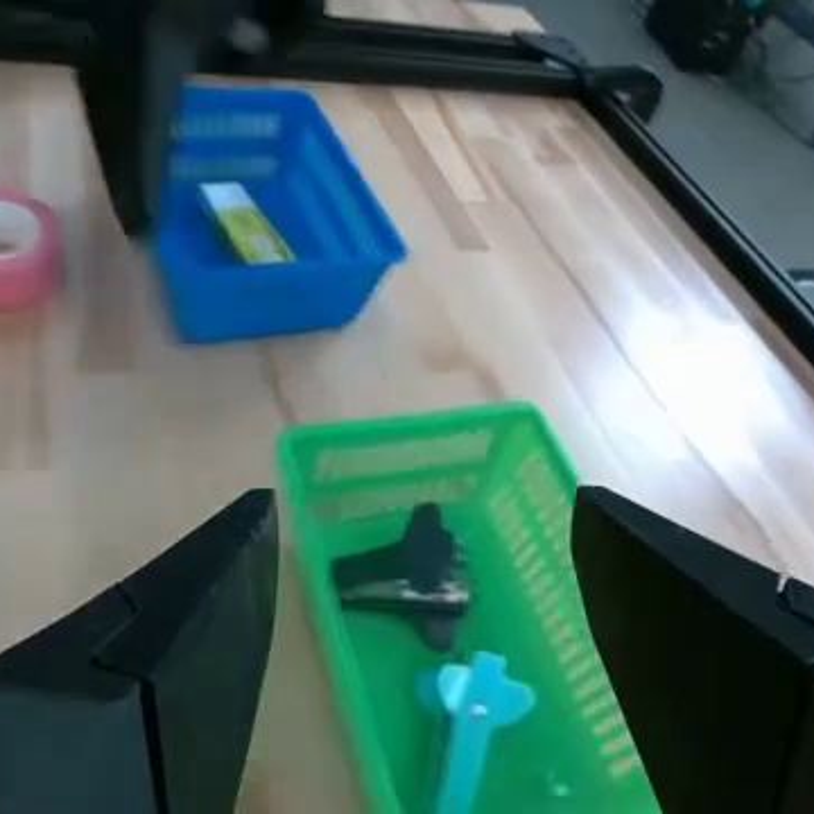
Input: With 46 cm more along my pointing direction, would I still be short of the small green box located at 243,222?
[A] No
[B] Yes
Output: A
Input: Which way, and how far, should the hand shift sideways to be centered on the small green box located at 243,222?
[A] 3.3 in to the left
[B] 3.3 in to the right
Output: A
